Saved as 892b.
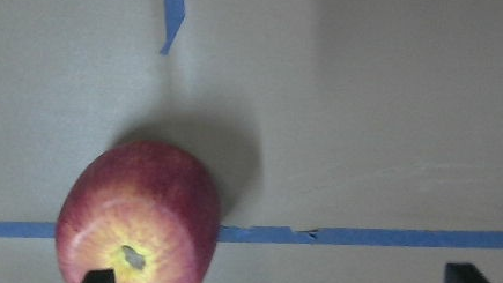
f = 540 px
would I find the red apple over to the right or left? left
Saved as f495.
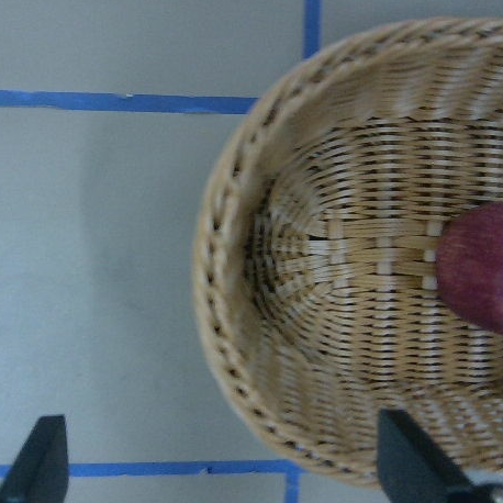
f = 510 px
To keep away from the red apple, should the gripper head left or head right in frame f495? left
